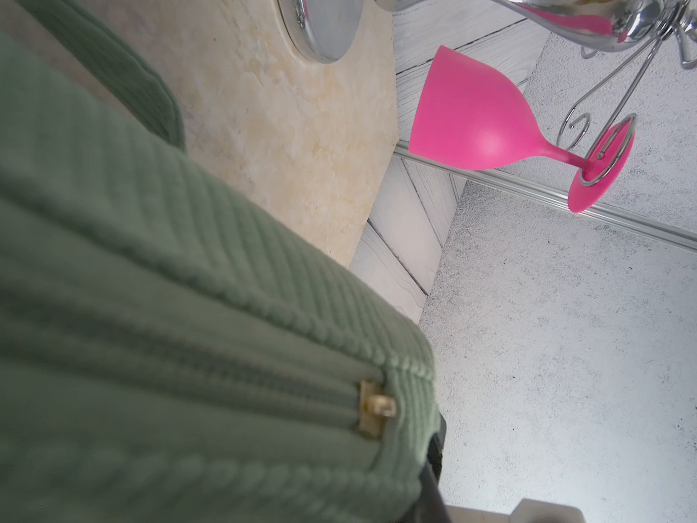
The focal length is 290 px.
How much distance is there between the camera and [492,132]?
232mm

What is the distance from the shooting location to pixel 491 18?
458 mm

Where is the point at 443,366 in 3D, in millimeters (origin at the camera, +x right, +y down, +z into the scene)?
(239, 248, 702)

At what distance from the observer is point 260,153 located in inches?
12.07

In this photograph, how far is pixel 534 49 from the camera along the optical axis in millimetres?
469

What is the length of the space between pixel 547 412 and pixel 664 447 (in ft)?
0.80

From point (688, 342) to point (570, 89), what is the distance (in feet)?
2.00

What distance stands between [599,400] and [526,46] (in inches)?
27.73

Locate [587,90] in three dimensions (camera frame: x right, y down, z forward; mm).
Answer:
(418, -280, 481)

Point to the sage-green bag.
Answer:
(143,325)

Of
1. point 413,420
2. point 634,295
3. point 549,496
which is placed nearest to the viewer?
point 413,420

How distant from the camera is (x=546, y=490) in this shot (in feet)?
1.93

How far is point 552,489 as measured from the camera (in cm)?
58.5

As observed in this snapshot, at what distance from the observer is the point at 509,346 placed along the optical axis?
675 millimetres

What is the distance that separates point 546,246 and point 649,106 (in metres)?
0.33

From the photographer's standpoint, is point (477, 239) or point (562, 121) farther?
point (477, 239)

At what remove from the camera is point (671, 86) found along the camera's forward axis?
41.7 cm
